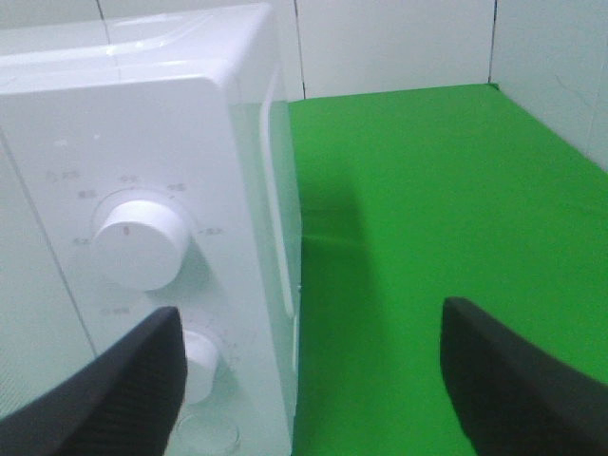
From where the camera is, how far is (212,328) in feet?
0.779

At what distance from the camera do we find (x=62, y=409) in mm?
65

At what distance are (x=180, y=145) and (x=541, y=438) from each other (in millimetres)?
158

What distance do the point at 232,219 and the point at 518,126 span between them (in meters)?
0.599

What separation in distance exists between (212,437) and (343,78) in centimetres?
66.4

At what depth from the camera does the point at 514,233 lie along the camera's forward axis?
453mm

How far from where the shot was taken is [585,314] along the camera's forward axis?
1.156 ft

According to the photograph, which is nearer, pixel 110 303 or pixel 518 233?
pixel 110 303

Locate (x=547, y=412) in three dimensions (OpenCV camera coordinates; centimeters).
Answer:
(4.1, 3.4, 8.0)

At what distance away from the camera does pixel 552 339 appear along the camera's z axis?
33.5cm

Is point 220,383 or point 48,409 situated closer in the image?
point 48,409

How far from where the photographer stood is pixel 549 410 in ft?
0.261

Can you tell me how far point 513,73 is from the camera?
0.761m

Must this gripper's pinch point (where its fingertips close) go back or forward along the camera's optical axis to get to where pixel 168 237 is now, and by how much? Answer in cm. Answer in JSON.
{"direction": "forward", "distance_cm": 7.9}

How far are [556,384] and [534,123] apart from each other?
27.20 inches

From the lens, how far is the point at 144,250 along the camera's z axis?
0.200m

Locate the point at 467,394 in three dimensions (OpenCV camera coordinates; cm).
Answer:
(3.6, 4.1, 10.6)

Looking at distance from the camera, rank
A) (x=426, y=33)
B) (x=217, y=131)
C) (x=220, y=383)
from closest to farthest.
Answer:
(x=217, y=131), (x=220, y=383), (x=426, y=33)

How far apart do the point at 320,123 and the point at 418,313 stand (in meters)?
0.458

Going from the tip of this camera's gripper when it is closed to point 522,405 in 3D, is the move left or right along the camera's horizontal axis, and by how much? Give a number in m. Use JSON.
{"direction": "right", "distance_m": 0.039}

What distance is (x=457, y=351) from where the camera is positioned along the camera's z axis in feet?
0.368

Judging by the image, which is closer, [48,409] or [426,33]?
[48,409]

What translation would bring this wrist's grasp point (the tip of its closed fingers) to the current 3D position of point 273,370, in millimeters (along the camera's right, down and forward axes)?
(-17, 54, 133)

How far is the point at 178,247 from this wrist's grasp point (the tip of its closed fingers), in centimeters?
9.9

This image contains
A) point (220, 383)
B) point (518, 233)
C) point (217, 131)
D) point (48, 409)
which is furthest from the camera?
point (518, 233)

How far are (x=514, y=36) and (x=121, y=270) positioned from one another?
744mm

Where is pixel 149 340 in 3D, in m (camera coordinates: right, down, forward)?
(-0.032, 0.027, 0.100)
